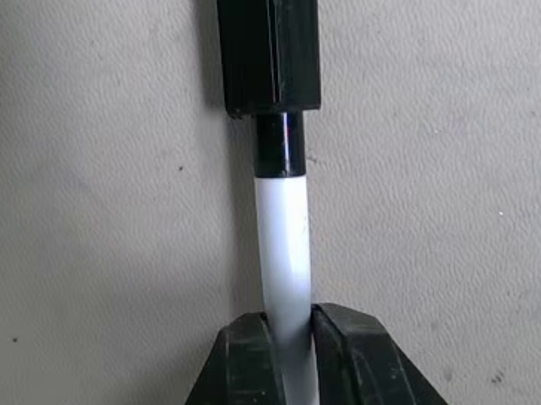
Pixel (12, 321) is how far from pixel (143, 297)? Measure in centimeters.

About 2.7 centimeters.

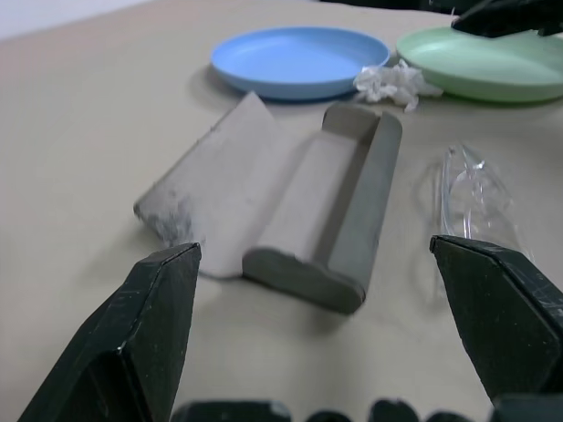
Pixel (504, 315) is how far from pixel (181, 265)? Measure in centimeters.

About 7.1 centimeters.

